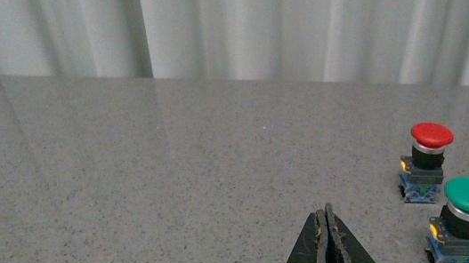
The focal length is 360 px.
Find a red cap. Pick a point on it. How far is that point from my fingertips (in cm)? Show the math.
Where the fingertips would meet: pixel (320, 209), depth ≈ 10.2 cm
Red cap: pixel (432, 135), depth ≈ 32.5 cm
Forward = object depth − fingertip depth = 32.5 − 10.2 = 22.3 cm
Right of the fingertips ≈ 12.5 cm
Down from the fingertips ≈ -2.7 cm
Distance = √(forward² + right² + down²) = √(22.3² + 12.5² + (-2.7)²) = 25.7 cm
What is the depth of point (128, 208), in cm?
34.9
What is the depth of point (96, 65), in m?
0.67
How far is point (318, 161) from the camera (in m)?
0.42
